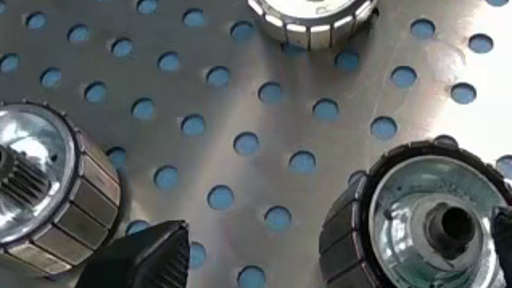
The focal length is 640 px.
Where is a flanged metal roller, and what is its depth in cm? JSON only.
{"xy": [28, 192], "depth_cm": 14.4}
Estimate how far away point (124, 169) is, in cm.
17.1
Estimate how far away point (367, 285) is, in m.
0.126
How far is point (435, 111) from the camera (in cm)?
16.3
